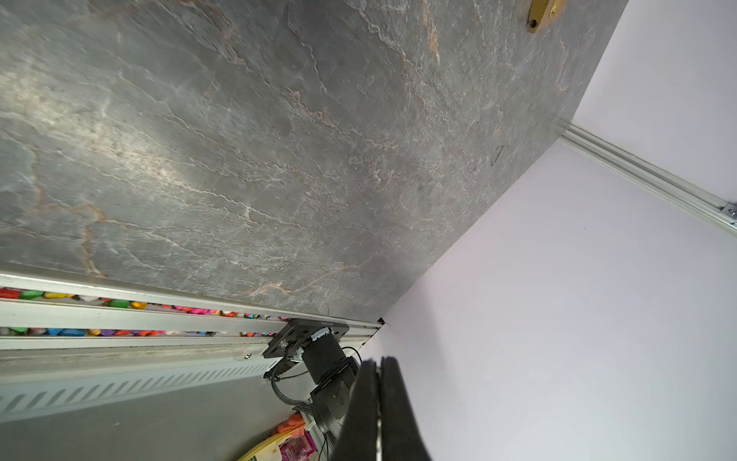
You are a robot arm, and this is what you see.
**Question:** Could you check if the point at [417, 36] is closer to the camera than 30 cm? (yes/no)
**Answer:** Yes

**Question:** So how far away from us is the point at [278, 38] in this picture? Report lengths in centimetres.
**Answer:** Approximately 15.2 cm.

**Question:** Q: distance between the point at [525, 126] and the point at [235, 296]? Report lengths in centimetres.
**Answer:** They're about 53.9 cm apart.

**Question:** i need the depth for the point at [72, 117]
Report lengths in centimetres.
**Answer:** About 12.0 cm.

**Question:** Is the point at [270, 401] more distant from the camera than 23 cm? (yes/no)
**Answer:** Yes

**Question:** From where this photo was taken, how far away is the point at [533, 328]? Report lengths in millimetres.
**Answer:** It's 627 mm away.

